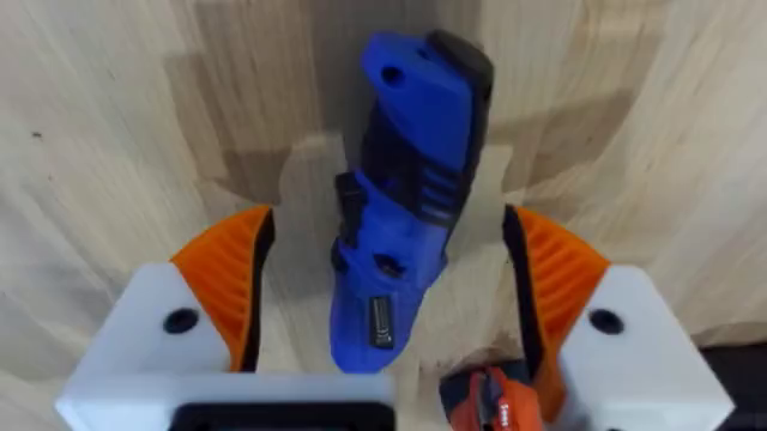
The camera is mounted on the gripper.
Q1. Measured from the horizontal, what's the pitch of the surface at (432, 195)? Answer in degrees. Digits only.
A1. 10

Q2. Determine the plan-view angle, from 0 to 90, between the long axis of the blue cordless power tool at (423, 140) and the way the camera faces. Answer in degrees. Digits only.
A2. 8

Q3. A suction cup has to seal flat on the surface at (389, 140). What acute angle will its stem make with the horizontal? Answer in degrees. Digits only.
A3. 53

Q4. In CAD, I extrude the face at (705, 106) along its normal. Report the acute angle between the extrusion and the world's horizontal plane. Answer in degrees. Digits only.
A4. 90

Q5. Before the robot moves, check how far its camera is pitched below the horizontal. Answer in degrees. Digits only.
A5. 44

